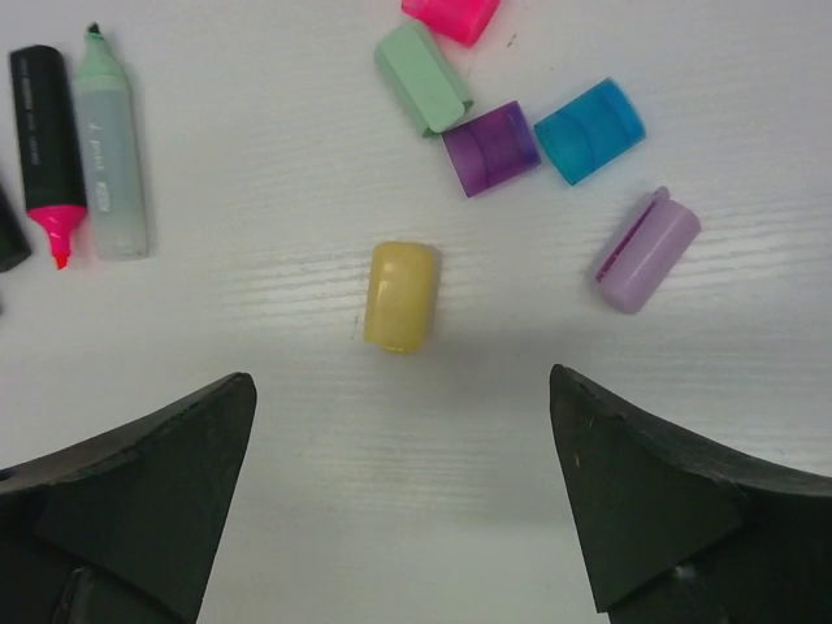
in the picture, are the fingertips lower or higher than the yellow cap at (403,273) In the picture, the fingertips appear lower than the yellow cap at (403,273).
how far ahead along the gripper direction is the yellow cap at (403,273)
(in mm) I'd say 55 millimetres.
